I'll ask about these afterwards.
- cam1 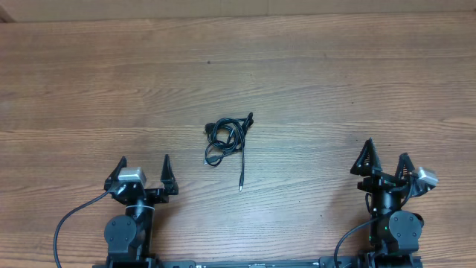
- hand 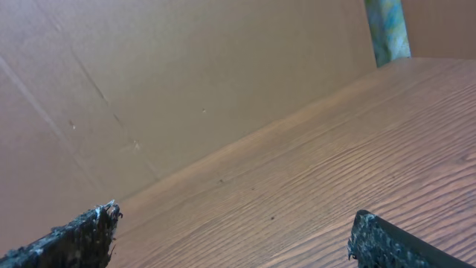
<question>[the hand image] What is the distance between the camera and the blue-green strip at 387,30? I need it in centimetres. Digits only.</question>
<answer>62.6</answer>
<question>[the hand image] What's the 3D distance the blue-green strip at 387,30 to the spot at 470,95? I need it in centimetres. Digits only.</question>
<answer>31.6</answer>
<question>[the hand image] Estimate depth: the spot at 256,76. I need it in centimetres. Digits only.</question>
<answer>60.5</answer>
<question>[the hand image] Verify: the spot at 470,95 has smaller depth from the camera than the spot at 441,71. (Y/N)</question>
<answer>Y.</answer>
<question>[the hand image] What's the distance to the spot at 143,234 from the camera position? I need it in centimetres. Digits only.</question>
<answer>45.8</answer>
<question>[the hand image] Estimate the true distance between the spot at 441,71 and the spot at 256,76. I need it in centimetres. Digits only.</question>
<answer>38.7</answer>
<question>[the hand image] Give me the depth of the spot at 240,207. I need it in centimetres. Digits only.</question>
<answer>40.3</answer>
